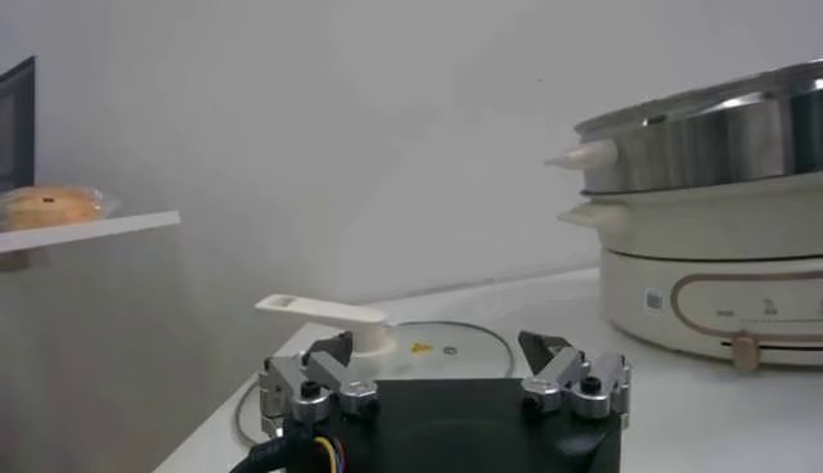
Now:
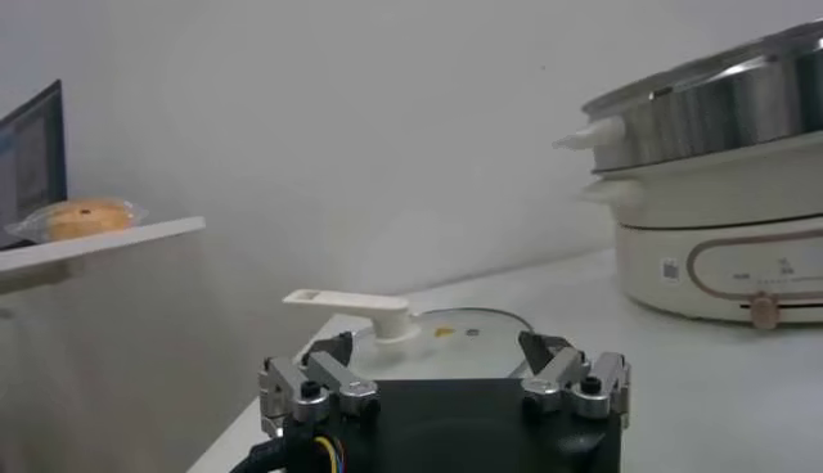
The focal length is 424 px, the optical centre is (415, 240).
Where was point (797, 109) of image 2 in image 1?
[791, 149]
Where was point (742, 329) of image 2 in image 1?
[723, 367]
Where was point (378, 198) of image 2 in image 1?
[363, 204]
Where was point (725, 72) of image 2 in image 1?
[721, 105]
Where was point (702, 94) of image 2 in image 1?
[696, 125]
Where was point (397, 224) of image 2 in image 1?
[381, 231]
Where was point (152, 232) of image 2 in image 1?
[121, 225]
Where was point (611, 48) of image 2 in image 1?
[606, 69]
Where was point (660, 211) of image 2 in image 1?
[647, 240]
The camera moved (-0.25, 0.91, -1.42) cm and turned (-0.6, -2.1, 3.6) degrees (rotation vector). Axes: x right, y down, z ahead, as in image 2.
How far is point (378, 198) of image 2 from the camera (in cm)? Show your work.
Same point in image 1: (363, 204)
Lens distortion: small
Without the rotation = (363, 204) rotated by (0.6, 2.1, -3.6) degrees = (376, 203)
Parallax in y = 203 - 198 = 5 px, too small to triangulate
Estimated depth ≈ 78.3 cm
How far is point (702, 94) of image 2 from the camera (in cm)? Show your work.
Same point in image 1: (696, 125)
Lens distortion: small
Without the rotation = (696, 125) rotated by (0.6, 2.1, -3.6) degrees = (712, 99)
Parallax in x = 712 - 702 = 10 px
Pixels from centre = 712 - 415 = 297 px
Depth = (focal length · move right - pixels from centre · move ahead) / parallax = (424 · (-0.25) - 297 · (-1.42)) / 10 = (-106 - (-421.74)) / 10 = 315.74 / 10 = 31.6 cm
